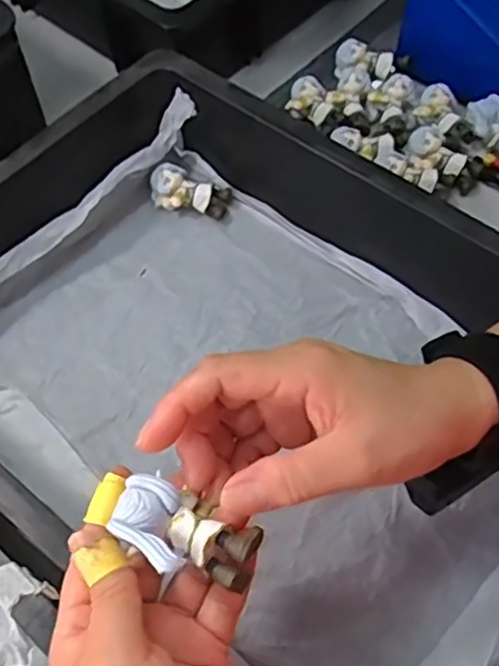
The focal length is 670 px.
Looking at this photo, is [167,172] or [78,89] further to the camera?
[78,89]

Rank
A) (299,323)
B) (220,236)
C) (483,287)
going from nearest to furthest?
(483,287), (299,323), (220,236)

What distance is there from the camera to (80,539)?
258 mm

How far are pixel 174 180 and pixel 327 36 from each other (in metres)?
0.226

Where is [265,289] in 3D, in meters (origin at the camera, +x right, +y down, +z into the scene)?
(0.011, -0.028, 0.492)

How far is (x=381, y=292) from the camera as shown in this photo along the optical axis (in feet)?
1.589

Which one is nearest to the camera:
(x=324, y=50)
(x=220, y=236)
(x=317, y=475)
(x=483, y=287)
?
(x=317, y=475)

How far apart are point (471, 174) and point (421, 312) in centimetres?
13.4

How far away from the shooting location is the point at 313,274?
502 millimetres

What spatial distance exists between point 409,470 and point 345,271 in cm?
24.8

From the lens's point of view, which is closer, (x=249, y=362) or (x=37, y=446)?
(x=249, y=362)

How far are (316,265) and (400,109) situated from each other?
0.513 ft

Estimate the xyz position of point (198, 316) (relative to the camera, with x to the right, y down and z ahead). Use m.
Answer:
(-0.036, -0.009, 0.485)

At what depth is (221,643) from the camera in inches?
10.33

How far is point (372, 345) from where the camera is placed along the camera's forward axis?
0.471m

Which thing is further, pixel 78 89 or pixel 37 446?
pixel 78 89

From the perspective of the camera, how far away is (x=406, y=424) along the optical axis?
0.866 ft

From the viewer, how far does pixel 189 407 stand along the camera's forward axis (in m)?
0.265

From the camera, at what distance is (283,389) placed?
26.8 centimetres

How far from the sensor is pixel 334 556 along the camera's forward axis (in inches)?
15.28

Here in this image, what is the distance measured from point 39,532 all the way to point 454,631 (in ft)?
0.730

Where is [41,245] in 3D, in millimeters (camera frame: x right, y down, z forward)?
(-146, -58, 482)

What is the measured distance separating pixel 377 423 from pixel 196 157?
339 mm
